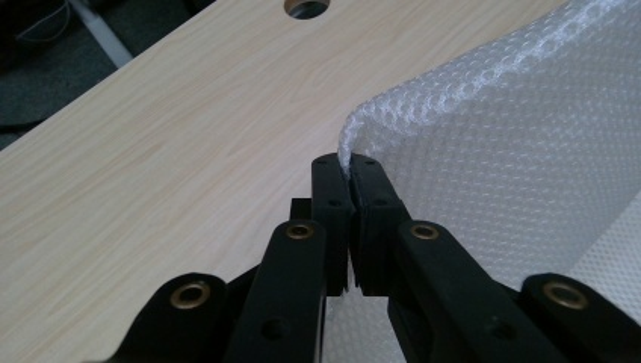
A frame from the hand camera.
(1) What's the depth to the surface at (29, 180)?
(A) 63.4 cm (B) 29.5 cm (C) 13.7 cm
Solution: B
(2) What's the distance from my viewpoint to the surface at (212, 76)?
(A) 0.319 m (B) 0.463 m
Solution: A
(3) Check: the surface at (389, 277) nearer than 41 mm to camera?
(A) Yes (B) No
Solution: B
